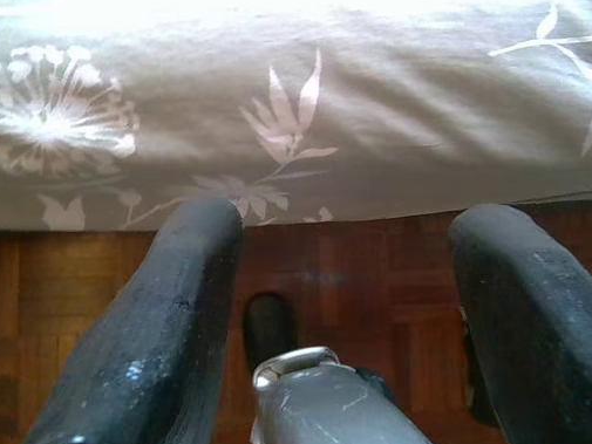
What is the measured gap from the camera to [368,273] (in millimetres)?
716

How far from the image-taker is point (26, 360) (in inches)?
27.59

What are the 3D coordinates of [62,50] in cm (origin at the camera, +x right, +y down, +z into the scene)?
(-12.2, -9.0, 24.6)

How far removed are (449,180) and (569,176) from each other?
8.1 centimetres

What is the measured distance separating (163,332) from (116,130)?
225 mm

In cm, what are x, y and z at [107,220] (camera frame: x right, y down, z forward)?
(-13.7, -0.1, 34.8)

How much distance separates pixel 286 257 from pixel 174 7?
499 millimetres

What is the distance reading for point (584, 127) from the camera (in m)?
0.27

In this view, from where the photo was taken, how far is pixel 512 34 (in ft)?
0.83

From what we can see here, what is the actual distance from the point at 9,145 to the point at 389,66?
213mm

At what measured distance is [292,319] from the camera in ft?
2.46

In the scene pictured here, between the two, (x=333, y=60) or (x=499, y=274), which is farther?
(x=333, y=60)

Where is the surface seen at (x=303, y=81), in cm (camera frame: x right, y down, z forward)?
(0.4, -7.7, 25.5)

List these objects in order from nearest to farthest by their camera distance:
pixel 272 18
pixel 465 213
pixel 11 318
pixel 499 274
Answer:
pixel 499 274 → pixel 465 213 → pixel 272 18 → pixel 11 318

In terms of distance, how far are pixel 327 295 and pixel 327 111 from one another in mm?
489

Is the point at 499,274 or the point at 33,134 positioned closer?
the point at 499,274

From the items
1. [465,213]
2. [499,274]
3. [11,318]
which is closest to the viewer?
[499,274]

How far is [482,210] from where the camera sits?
0.10 m

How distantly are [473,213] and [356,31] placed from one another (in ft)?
0.60

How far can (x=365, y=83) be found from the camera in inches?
10.13

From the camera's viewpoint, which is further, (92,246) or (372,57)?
(92,246)

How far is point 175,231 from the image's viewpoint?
84 mm

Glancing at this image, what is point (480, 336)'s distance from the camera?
9.1 centimetres
